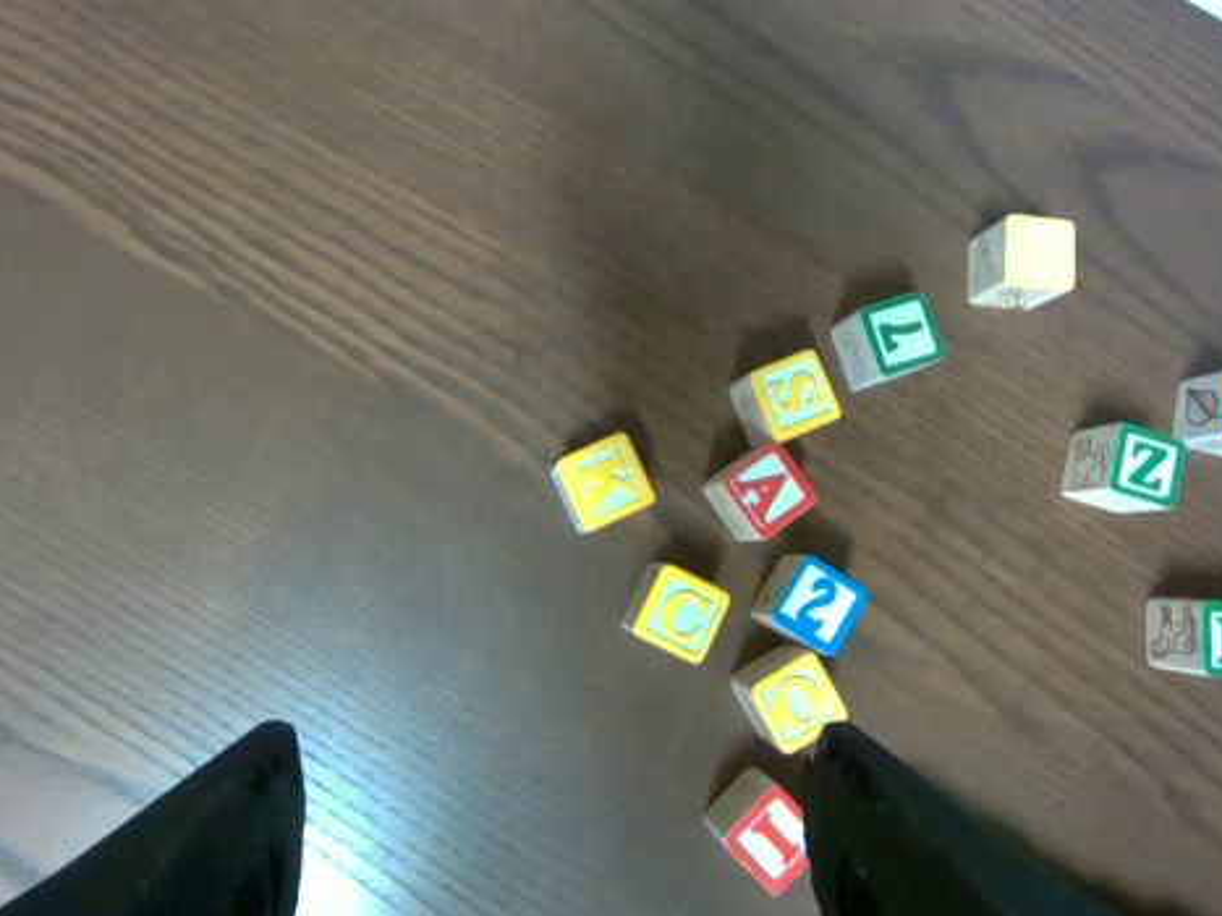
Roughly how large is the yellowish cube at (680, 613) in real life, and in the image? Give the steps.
Physical size ≈ 3.4 cm
Opposite edges: (636, 591), (716, 631)
Apparent size = √((716 - 636)² + (631 - 591)²) = 89 px
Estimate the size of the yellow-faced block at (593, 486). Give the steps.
Physical size ≈ 3.2 cm
Opposite edges: (563, 501), (639, 466)
Apparent size = √((639 - 563)² + (501 - 466)²) = 84 px
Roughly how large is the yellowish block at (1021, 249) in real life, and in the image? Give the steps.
Physical size ≈ 3.8 cm
Opposite edges: (1021, 215), (1021, 307)
Apparent size = 307 - 215 = 92 px
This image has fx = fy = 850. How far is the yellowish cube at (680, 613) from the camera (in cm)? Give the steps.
Distance = focal length · physical size / apparent size = 850 · 3.4 / 89 = 32.5 cm
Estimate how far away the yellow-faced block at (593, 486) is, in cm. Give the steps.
Distance = focal length · physical size / apparent size = 850 · 3.2 / 84 = 32.4 cm
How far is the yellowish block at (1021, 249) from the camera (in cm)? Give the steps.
Distance = focal length · physical size / apparent size = 850 · 3.8 / 92 = 35.1 cm
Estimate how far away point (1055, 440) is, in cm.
37.7
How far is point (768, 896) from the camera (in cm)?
34.9
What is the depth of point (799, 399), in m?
0.339
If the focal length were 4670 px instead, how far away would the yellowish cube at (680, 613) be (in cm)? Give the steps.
Distance = focal length · physical size / apparent size = 4670 · 3.4 / 89 = 178.4 cm
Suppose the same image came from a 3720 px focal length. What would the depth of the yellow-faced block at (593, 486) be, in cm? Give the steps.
Distance = focal length · physical size / apparent size = 3720 · 3.2 / 84 = 141.7 cm
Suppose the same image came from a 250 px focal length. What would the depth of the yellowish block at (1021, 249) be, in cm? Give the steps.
Distance = focal length · physical size / apparent size = 250 · 3.8 / 92 = 10.3 cm
